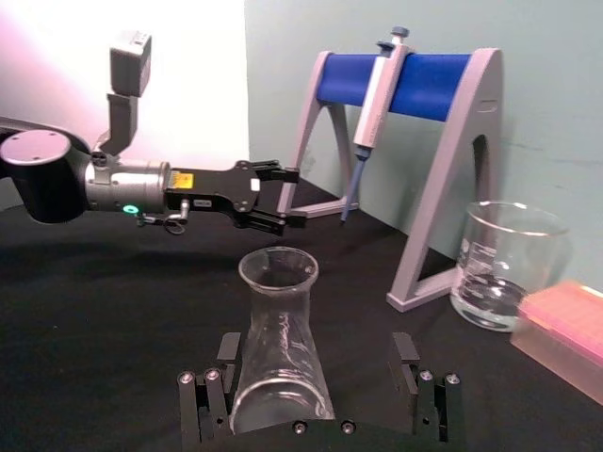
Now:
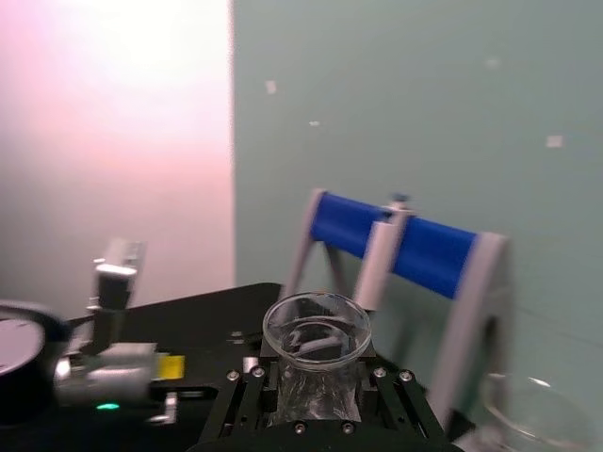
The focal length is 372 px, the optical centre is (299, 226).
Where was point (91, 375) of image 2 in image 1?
[114, 176]
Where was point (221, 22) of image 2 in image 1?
out of view
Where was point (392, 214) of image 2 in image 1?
[391, 47]
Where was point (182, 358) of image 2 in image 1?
[193, 175]
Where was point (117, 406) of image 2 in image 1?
[139, 210]
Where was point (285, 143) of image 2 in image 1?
[294, 25]
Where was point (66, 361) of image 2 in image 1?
[90, 163]
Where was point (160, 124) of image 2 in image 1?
[170, 15]
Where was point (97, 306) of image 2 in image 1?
[111, 91]
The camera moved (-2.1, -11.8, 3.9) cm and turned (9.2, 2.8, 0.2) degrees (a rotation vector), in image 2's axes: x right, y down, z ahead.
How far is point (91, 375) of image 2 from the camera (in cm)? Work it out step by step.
Same point in image 1: (114, 176)
Lens distortion: small
Without the rotation = (114, 176) rotated by (-9.2, -2.8, -0.2) degrees = (92, 236)
Parallax in y = 236 - 375 = -139 px
Pixels from centre = 236 - 226 = 10 px
Depth = (focal length * move down - pixels from centre * move ahead) / parallax = (372 * (-11.8) - 10 * 3.9) / (-139) = (-4389.6 - 39) / (-139) = -4428.6 / (-139) = 31.9 cm
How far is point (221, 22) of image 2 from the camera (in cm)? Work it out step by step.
Same point in image 1: out of view, so can't triangulate
Depth by eye ~ 93.4 cm
